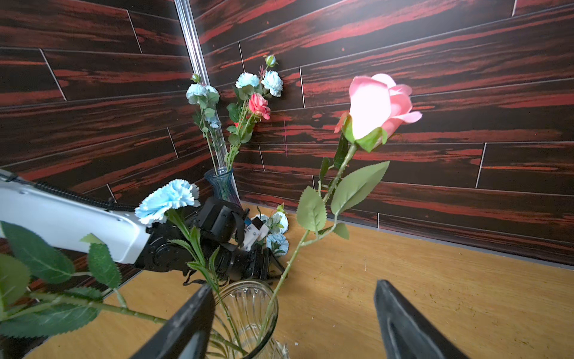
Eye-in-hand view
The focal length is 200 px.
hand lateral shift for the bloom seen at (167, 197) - Left 0.145 m
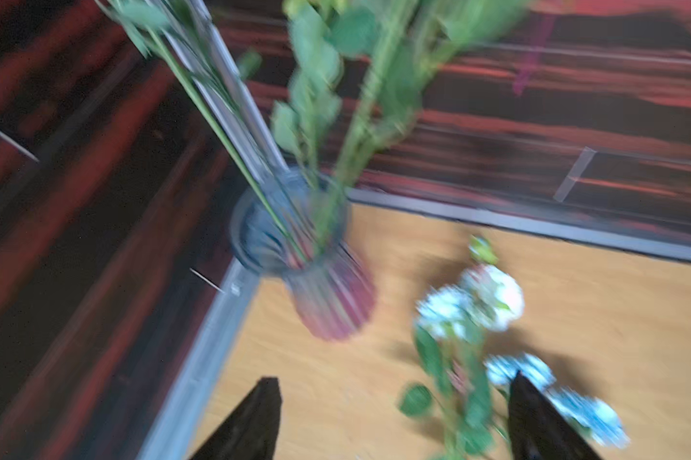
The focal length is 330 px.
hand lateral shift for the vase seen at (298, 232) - Left 0.079 m
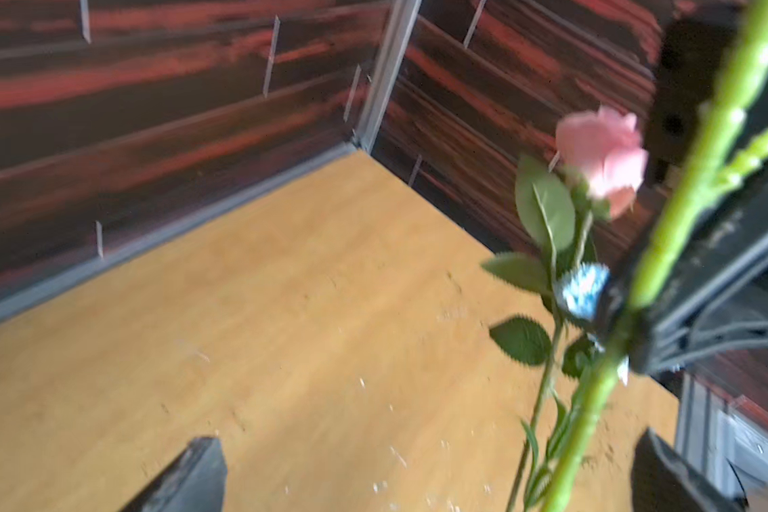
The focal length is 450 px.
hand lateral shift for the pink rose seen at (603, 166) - Right 0.107 m
